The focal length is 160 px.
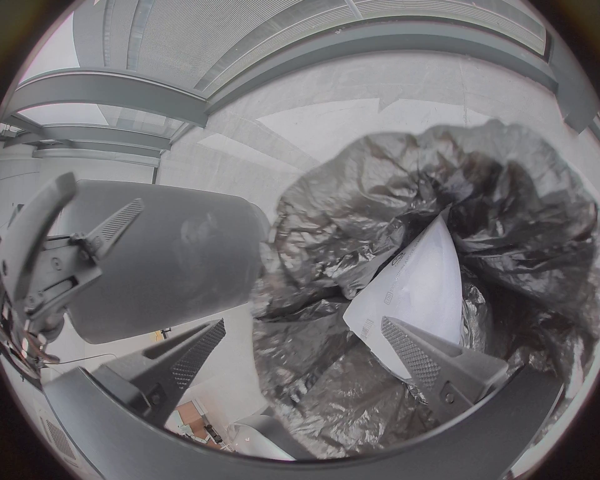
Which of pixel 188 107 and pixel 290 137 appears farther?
pixel 188 107

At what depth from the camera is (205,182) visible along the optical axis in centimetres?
71.8

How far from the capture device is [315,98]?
0.323m

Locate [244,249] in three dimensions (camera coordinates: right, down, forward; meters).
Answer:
(-0.114, 0.018, 0.323)

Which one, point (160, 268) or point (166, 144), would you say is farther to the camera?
point (166, 144)

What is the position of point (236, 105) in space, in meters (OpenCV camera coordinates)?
(-0.280, -0.590, 0.551)

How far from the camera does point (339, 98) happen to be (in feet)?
0.943

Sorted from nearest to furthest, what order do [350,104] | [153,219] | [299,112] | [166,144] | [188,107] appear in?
[153,219], [350,104], [299,112], [188,107], [166,144]

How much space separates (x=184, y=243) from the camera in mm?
224

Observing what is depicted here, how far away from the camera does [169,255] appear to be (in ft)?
0.666

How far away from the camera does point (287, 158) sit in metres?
0.385

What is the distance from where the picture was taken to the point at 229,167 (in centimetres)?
55.9

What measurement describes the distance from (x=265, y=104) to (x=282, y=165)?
0.273 meters

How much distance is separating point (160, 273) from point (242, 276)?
0.529ft

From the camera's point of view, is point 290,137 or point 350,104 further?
point 290,137

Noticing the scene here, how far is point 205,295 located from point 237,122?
637 millimetres

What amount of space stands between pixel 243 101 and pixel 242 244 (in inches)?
24.44

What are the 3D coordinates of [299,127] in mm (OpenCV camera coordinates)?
(-2, -285, 358)

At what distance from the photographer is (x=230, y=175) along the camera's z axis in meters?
0.556

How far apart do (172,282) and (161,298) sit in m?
0.034

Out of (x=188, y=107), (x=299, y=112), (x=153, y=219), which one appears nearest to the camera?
(x=153, y=219)

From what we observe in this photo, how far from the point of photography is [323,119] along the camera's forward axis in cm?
31.6

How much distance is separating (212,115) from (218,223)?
0.865 metres
